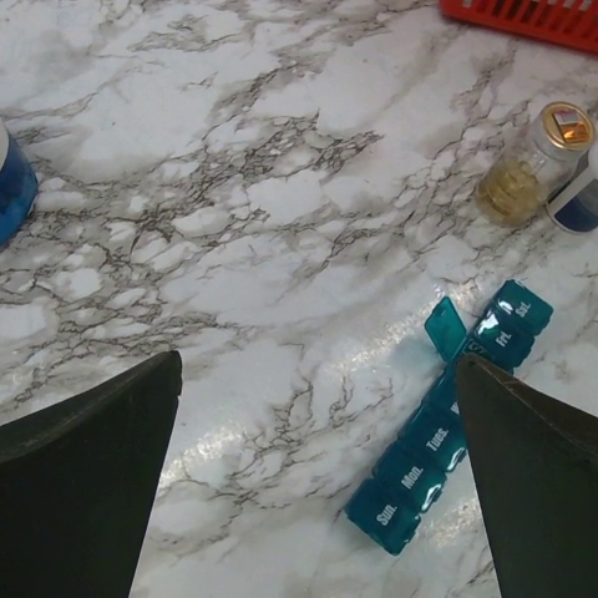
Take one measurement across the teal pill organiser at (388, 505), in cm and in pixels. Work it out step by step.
True span ≈ 19.7 cm
Opposite edges: (359, 526), (513, 280)
Span in the image = sqrt((513 - 359)^2 + (526 - 280)^2) = 290 px
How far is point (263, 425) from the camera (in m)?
0.315
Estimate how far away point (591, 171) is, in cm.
35.0
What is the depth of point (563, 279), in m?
0.386
